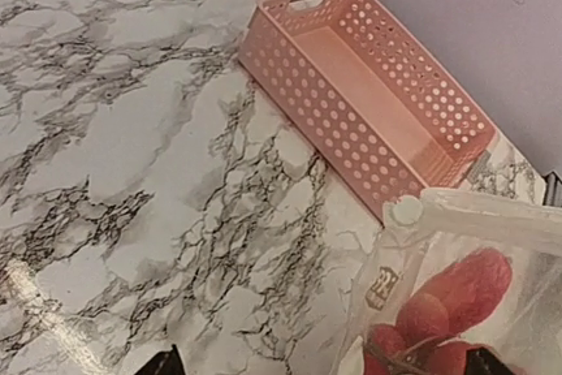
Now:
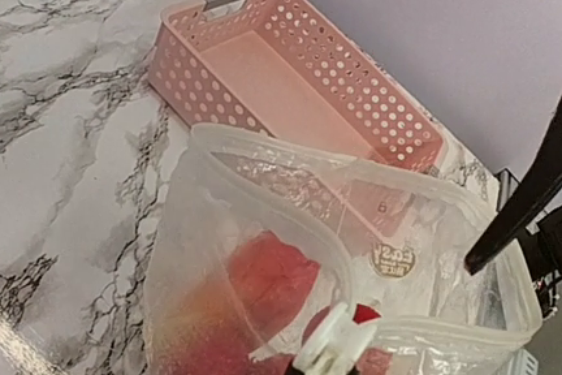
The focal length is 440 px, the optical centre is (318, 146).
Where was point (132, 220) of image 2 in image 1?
[221, 171]
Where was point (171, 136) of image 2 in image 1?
[257, 106]
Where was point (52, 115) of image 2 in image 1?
[154, 78]
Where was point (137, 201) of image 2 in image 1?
[226, 155]
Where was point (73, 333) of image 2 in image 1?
[163, 259]
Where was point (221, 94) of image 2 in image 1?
[307, 70]
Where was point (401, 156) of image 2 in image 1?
[457, 145]
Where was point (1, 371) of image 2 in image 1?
[94, 284]
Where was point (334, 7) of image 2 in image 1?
[400, 13]
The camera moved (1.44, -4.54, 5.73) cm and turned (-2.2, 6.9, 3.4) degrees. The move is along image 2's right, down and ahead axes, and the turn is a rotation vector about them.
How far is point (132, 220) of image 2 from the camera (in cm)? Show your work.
Same point in image 1: (221, 171)
Lens distortion: too large to triangulate
Estimated depth ≈ 33.0 cm
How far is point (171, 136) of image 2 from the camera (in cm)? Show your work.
Same point in image 1: (257, 106)
Lens distortion: too large to triangulate
Estimated depth ≈ 39.9 cm
